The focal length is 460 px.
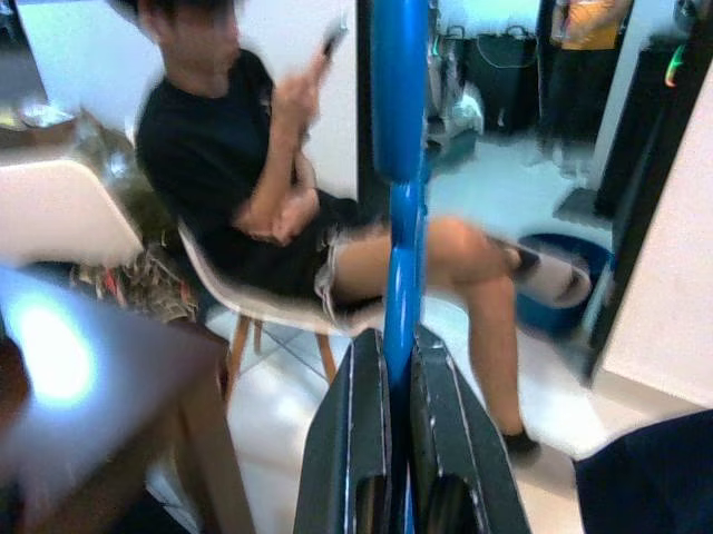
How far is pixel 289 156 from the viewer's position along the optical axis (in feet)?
2.814

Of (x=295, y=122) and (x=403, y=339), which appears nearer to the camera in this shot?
(x=403, y=339)

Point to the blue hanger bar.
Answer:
(397,200)

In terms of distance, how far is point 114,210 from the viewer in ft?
2.788

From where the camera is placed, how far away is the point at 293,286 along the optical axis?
926mm

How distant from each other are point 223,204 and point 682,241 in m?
0.987

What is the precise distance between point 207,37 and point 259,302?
49.7cm

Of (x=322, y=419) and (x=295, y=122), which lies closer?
(x=322, y=419)

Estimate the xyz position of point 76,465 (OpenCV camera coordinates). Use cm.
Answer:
(-18.1, 12.8, 29.0)

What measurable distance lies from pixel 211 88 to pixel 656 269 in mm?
1060

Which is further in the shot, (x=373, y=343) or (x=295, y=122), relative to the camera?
(x=295, y=122)

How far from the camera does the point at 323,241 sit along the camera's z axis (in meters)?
0.901

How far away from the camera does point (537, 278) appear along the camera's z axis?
1.049 metres

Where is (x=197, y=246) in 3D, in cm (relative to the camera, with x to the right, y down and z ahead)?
(-32.4, -3.9, 90.7)

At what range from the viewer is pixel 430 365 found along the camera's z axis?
8.8cm

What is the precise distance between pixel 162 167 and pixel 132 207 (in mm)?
144

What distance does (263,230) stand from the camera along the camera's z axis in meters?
0.908

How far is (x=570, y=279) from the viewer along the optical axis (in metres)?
1.046
